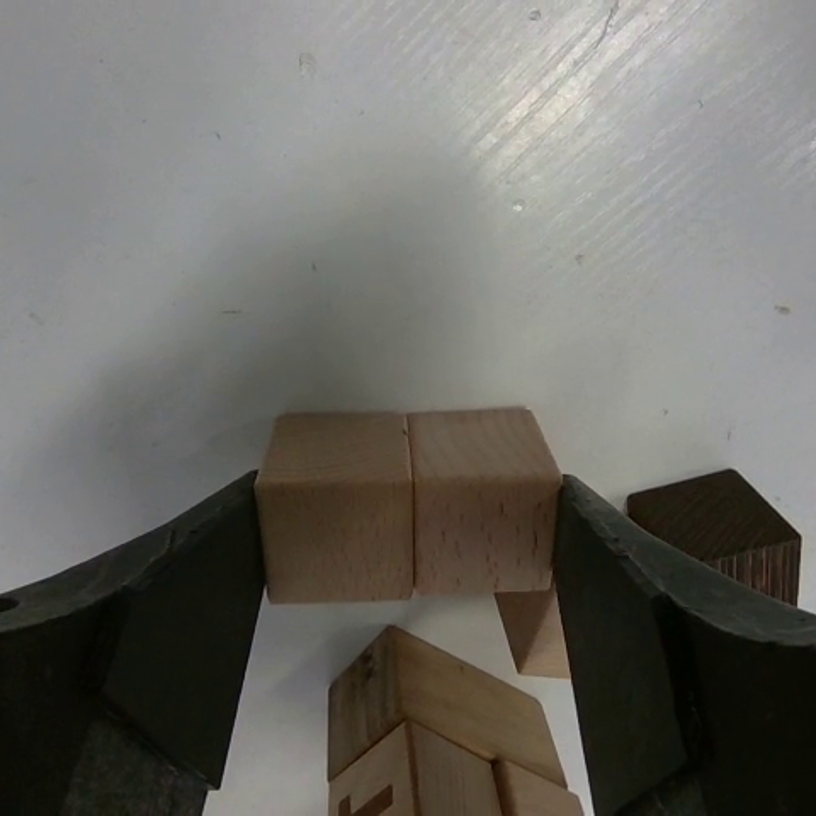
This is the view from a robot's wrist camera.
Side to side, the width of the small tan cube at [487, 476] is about 3 cm.
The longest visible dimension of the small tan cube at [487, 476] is 4 cm.
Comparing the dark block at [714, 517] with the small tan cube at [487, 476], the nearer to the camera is the small tan cube.
